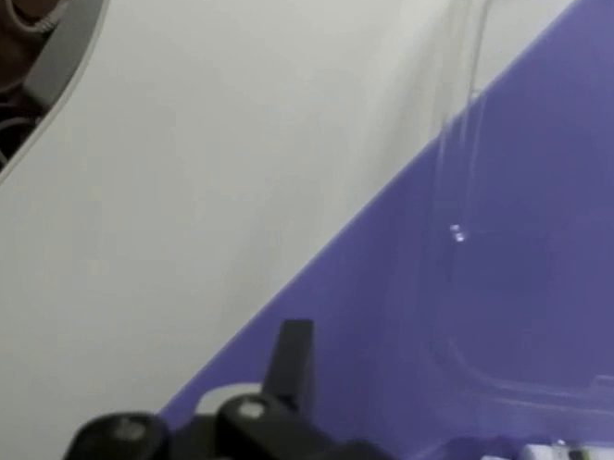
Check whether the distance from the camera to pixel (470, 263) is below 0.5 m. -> Yep.
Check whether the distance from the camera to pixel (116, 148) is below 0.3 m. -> Yep.
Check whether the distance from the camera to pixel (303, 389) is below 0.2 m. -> Yep.
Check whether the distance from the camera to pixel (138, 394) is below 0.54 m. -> Yep.
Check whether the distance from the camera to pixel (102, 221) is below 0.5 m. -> Yep.
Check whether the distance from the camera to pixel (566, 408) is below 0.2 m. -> Nope.
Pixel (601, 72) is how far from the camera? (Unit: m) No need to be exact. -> 0.20 m.
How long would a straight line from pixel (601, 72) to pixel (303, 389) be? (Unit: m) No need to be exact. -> 0.14 m.
